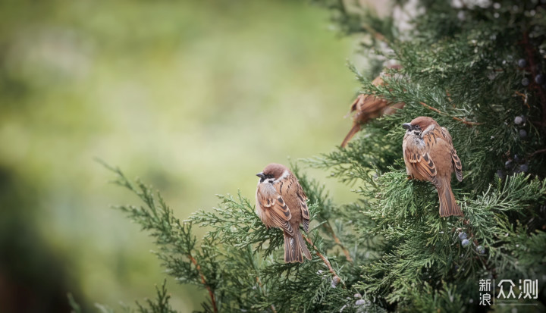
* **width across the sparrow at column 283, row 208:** 6.0 cm
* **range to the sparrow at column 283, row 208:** 78.0 cm
